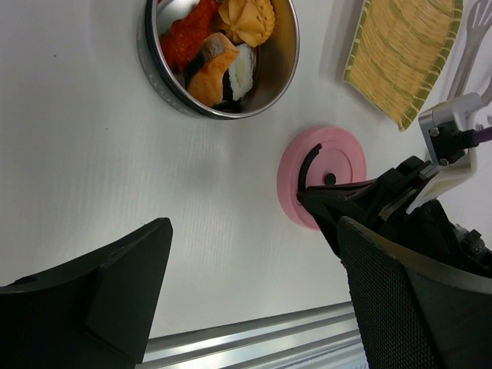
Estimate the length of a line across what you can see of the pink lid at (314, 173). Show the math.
Real size ≈ 12.1 cm
Endpoints: (283, 208), (352, 134)
Apparent size = sqrt((352 - 283)^2 + (208 - 134)^2) = 101 px
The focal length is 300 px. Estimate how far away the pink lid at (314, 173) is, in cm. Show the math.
Depth = focal length * real size / apparent size = 300 * 12.1 / 101 = 35.9 cm
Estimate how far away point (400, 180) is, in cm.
21.9
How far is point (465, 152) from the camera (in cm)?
17.7
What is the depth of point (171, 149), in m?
0.27
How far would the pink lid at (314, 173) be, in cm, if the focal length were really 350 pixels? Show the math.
Depth = focal length * real size / apparent size = 350 * 12.1 / 101 = 41.9 cm
